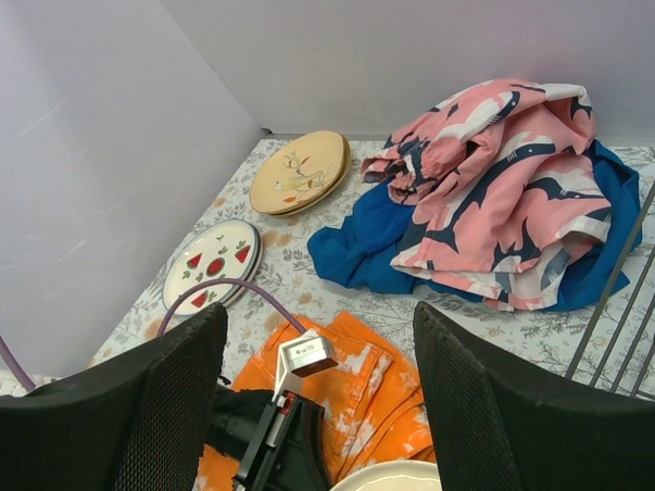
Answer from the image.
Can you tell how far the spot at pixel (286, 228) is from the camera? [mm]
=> roughly 743 mm
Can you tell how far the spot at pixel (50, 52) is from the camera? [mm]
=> roughly 716 mm
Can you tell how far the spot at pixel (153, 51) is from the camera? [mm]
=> roughly 833 mm
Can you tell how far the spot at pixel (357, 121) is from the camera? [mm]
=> roughly 810 mm
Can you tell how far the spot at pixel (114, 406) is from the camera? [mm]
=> roughly 68 mm
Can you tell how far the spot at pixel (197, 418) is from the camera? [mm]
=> roughly 112 mm
